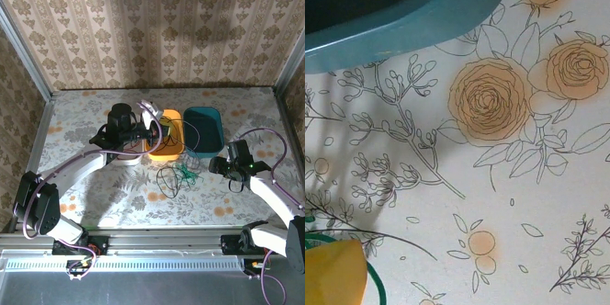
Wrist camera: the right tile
Q1. What left/right and up/down correction puts the teal tray at pixel (422, 14) dead ahead of the jaws? Use inches. No need to be exact. Format: JSON Count right and up as positive.
A1. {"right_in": -1, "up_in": 2}

Q2. From this vantage point, how far off is the teal tray at pixel (422, 14)? Use inches. No need to be exact. Format: JSON
A2. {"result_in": 4}

